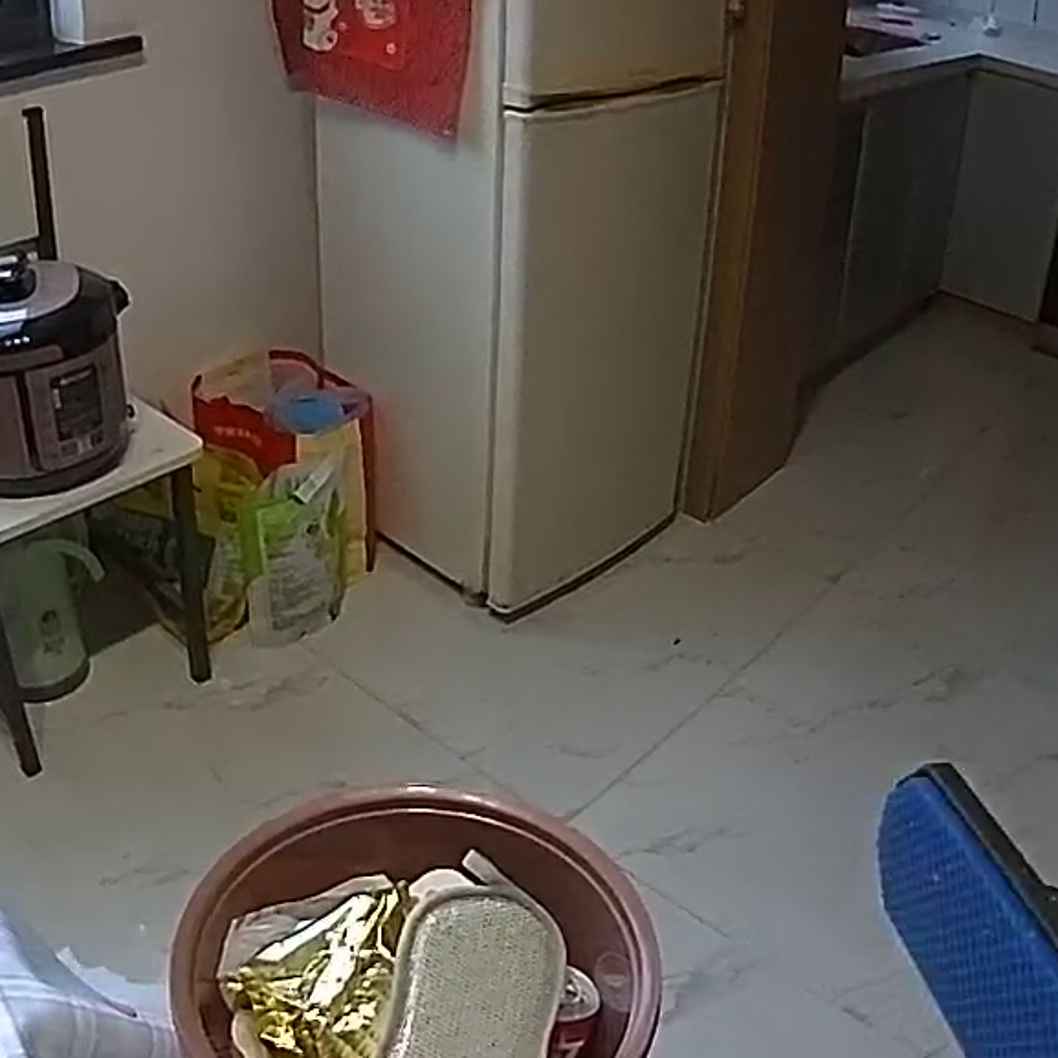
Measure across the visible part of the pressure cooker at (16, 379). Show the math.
True size ≈ 31.9 cm
Edge pixels: (10, 253), (22, 497)
Size in pixels = √((22 − 10)² + (497 − 253)²) = 244 px
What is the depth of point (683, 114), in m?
1.675
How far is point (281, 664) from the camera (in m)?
1.802
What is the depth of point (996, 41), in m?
2.828
